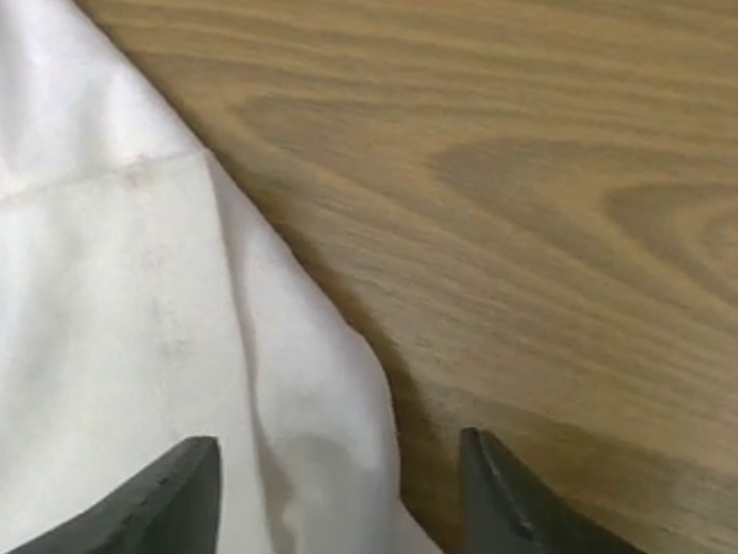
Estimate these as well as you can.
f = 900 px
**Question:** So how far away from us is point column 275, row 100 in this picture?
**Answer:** 191 millimetres.

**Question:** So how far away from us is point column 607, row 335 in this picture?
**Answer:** 168 millimetres.

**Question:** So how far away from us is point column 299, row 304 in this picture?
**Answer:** 166 millimetres.

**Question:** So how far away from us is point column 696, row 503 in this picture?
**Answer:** 160 millimetres.

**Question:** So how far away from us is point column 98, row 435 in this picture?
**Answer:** 175 millimetres.

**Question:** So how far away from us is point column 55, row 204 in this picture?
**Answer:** 181 millimetres.

